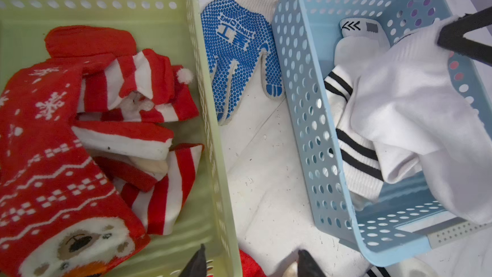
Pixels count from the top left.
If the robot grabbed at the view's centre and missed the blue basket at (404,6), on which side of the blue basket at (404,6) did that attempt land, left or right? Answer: left
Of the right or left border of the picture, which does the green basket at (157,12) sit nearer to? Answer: left
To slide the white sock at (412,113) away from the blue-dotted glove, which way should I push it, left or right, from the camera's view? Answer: right
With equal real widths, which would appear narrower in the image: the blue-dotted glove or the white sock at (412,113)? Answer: the blue-dotted glove
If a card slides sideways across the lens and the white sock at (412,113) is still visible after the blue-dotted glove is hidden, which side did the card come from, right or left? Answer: left
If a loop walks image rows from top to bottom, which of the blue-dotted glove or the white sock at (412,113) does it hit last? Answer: the white sock
